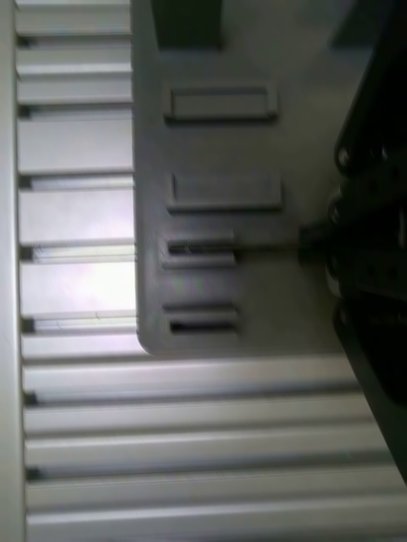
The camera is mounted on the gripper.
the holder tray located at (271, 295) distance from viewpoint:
17.5cm
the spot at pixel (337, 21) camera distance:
17.9cm
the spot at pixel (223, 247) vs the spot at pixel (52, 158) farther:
The spot at pixel (52, 158)
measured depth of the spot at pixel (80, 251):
18.4cm
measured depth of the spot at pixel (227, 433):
18.0cm
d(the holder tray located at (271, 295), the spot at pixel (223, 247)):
4.1cm
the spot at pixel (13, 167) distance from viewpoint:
18.2cm
